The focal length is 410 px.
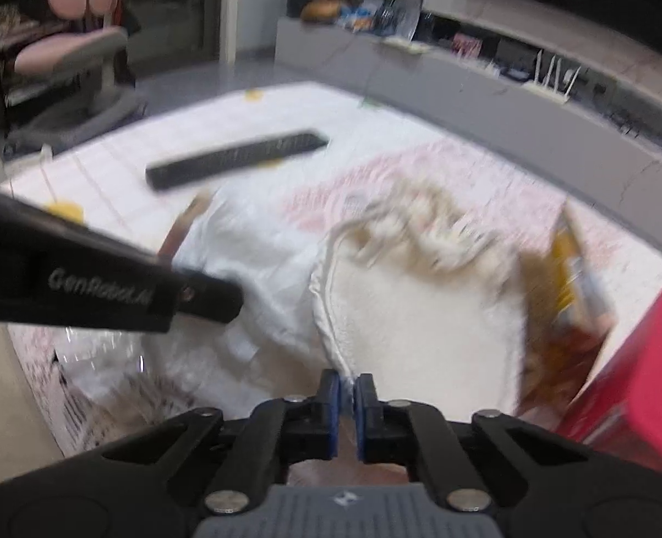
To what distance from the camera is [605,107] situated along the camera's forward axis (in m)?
1.378

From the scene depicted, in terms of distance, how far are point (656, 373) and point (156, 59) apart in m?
2.654

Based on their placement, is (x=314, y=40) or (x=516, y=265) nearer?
(x=516, y=265)

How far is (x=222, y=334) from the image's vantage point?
15.3 centimetres

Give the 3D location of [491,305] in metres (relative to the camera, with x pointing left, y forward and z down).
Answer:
(-0.089, 0.217, 0.020)

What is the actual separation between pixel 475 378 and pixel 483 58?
1.946 metres

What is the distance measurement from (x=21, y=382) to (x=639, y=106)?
198.0 centimetres

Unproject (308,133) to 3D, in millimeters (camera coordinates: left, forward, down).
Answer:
(29, 505, -172)

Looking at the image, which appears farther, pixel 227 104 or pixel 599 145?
pixel 599 145

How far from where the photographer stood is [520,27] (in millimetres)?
1474

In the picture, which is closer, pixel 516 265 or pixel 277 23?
pixel 516 265

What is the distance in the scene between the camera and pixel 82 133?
1.251 metres

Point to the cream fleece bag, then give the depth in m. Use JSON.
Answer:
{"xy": [422, 332], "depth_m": 0.209}

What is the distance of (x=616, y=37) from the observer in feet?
3.875

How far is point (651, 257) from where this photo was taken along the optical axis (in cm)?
40.3

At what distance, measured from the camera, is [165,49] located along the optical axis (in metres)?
2.130

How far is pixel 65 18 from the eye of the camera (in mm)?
1232
